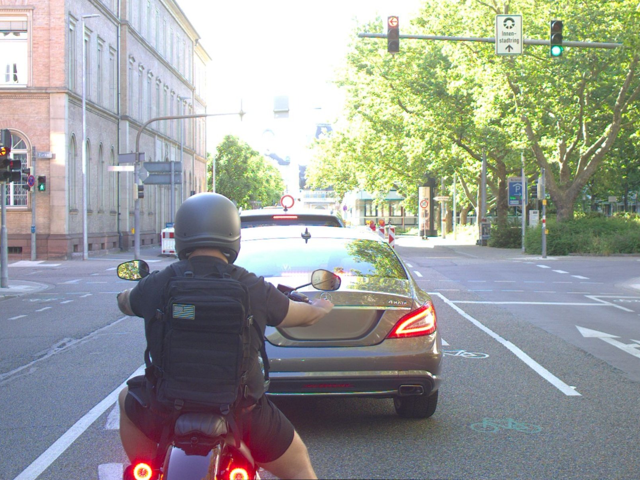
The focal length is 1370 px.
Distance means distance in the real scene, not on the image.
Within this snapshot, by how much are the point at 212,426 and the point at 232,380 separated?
0.59 feet

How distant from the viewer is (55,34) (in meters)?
48.4

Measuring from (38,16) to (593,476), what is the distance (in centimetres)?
4297

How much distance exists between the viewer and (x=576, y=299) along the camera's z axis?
26.3 m

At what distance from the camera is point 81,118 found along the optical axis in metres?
49.3

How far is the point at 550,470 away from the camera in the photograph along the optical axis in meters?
8.33

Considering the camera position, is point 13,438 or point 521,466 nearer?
point 521,466

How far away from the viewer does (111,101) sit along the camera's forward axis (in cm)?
5528

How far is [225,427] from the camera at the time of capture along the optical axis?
16.2 feet

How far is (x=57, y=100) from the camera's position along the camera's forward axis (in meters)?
48.4

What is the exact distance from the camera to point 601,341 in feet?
55.8

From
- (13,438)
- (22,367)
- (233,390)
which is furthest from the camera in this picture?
(22,367)

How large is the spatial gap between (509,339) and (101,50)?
39.4 metres

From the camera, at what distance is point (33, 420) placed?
10.5 meters

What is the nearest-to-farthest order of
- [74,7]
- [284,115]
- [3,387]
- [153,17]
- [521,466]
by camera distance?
[521,466] → [3,387] → [74,7] → [284,115] → [153,17]

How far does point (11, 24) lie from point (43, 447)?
4133cm

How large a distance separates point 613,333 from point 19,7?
34575 mm

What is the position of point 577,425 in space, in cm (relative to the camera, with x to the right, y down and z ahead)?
(191, 136, 1015)

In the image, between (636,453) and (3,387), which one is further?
(3,387)

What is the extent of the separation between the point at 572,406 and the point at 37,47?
40548 mm

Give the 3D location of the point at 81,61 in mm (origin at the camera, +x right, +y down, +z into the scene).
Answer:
(-8530, -6332, 49086)

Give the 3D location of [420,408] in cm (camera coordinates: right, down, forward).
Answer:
(73, 122, 1001)
